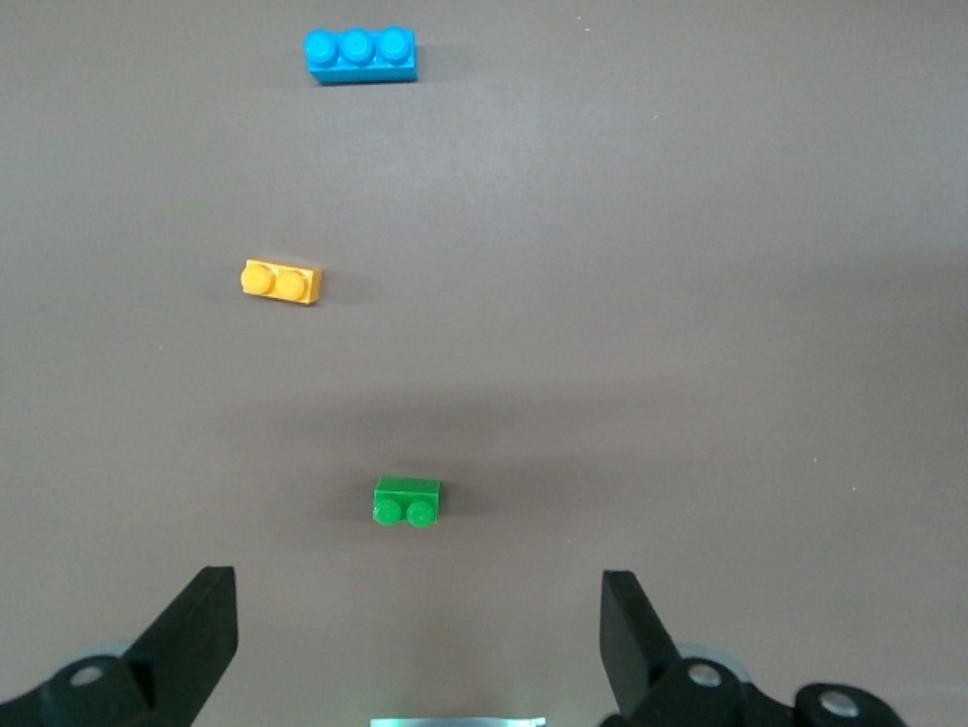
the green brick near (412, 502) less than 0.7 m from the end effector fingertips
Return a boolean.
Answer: true
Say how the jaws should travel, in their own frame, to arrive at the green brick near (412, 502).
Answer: left by 0.038 m; down by 0.122 m; forward by 0.426 m
